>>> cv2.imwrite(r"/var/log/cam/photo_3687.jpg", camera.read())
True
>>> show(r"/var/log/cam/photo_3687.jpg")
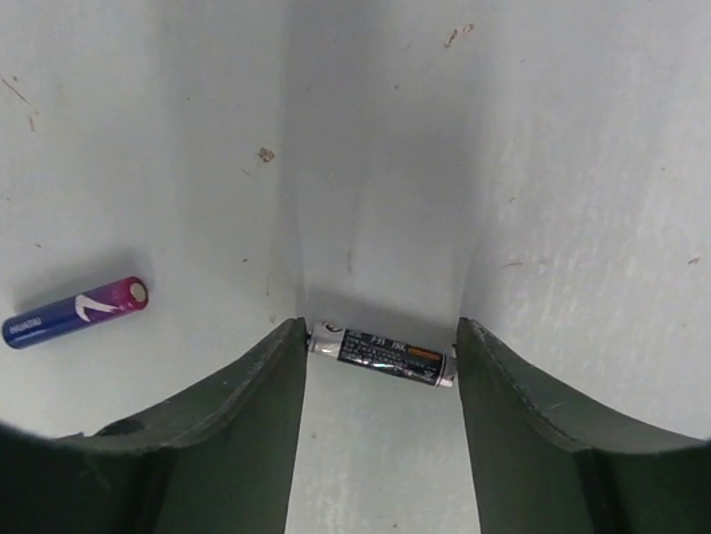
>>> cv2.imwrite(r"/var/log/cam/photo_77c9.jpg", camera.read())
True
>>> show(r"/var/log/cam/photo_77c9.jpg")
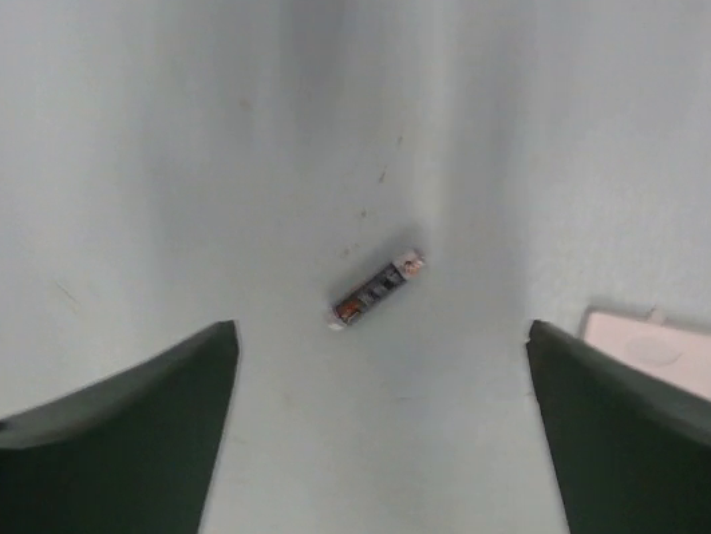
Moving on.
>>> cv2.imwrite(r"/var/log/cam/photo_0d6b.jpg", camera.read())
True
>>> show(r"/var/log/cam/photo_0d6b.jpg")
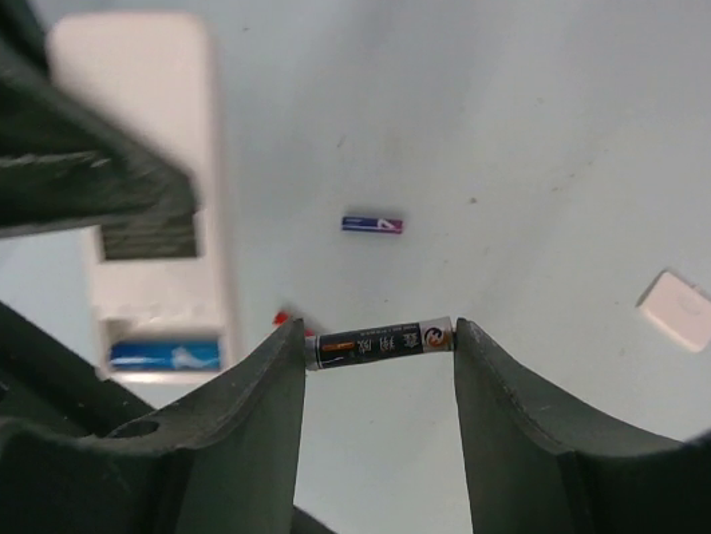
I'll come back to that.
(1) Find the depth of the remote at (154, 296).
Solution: 7.6 inches
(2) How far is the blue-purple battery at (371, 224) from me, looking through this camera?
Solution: 14.4 inches
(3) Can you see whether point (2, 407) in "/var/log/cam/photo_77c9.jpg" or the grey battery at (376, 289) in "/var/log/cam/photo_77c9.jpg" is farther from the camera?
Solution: point (2, 407) in "/var/log/cam/photo_77c9.jpg"
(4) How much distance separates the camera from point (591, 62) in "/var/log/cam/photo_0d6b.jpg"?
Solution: 14.2 inches
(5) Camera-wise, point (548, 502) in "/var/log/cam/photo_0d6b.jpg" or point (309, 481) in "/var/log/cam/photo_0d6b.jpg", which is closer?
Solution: point (548, 502) in "/var/log/cam/photo_0d6b.jpg"
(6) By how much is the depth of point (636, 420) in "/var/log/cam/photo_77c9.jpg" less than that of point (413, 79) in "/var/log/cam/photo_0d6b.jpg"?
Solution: 11.7 inches
